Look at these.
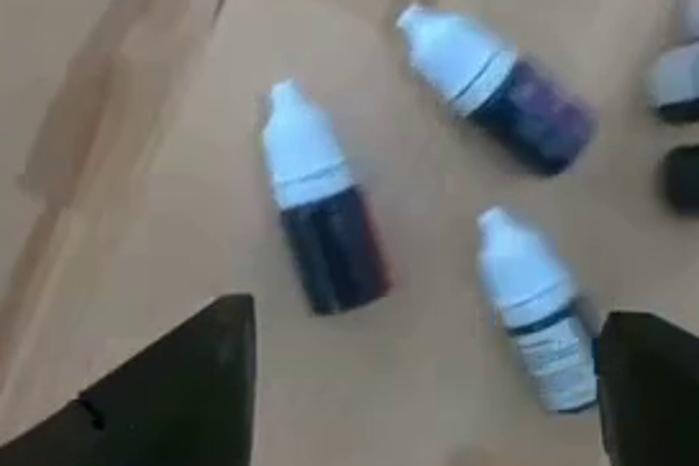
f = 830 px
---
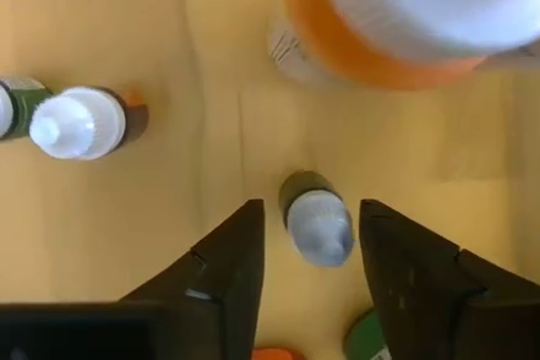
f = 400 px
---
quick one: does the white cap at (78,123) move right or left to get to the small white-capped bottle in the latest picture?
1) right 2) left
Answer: 1
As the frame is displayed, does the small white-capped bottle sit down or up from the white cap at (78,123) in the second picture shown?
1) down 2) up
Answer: 1
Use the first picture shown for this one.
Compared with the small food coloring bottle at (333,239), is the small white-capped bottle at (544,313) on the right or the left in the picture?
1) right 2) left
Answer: 1
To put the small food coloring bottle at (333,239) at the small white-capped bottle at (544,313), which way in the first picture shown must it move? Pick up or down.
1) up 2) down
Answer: 2
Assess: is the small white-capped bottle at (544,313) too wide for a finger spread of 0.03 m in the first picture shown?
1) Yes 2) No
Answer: 2
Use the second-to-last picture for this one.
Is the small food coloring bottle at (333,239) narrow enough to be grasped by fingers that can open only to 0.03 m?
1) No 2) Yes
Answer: 2
